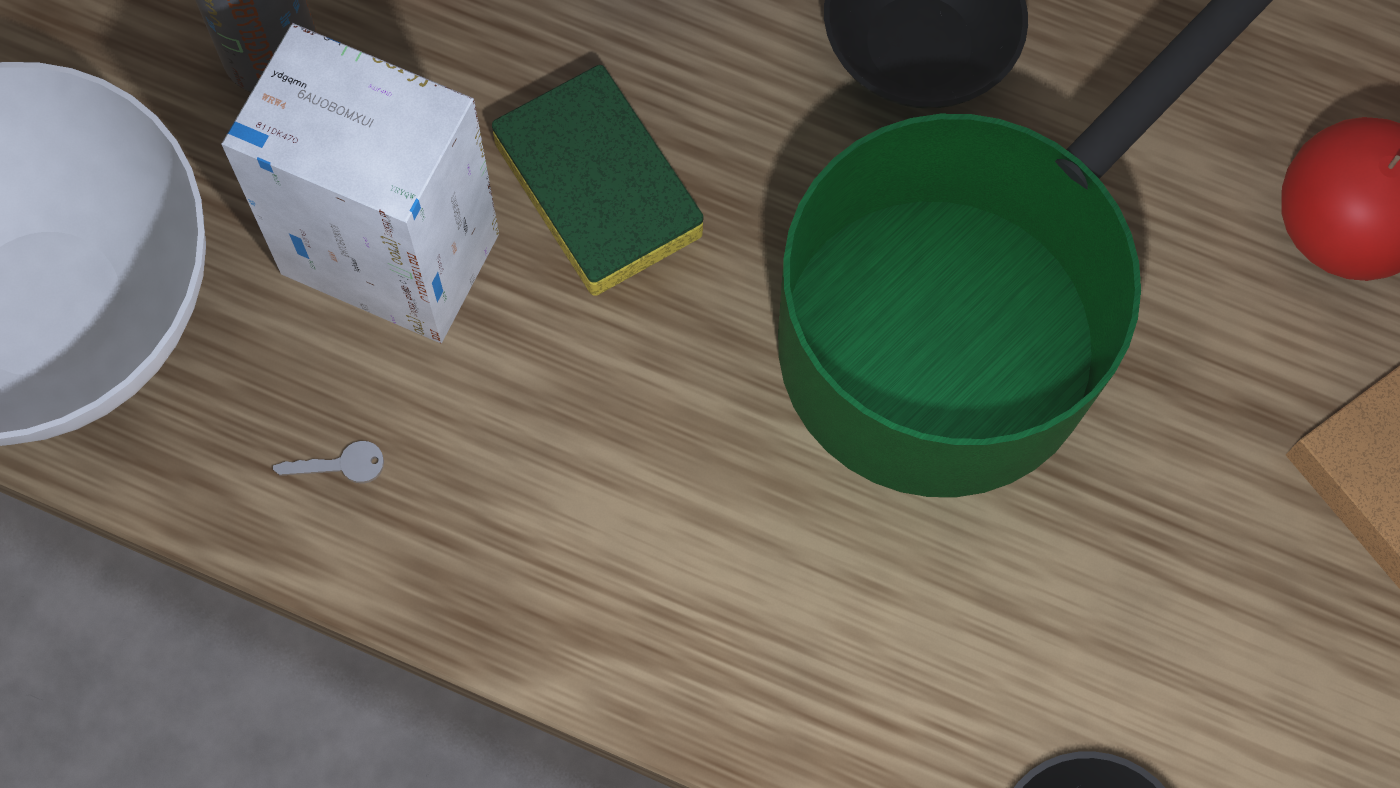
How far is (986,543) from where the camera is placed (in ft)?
3.368

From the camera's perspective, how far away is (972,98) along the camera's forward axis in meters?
1.071

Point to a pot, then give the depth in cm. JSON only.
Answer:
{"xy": [971, 284], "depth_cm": 106.8}

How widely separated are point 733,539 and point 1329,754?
1.010 feet

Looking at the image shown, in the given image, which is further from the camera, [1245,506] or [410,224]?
[1245,506]

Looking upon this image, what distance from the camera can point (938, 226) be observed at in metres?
1.078

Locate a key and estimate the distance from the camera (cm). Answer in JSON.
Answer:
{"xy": [347, 463], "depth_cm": 103.1}

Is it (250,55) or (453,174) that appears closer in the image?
(453,174)

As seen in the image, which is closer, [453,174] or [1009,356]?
[453,174]

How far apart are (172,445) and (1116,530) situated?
478mm

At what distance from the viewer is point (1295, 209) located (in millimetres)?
1038

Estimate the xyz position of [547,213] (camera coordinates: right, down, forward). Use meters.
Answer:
(-0.079, -0.093, 1.056)

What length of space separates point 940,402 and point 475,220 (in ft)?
0.830

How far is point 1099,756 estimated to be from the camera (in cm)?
91.2

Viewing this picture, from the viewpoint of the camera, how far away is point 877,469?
1.012m

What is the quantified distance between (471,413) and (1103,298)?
0.325 metres

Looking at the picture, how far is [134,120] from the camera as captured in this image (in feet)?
3.364

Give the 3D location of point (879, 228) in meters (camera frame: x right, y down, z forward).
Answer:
(0.094, -0.087, 1.077)

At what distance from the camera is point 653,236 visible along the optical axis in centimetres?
105.1
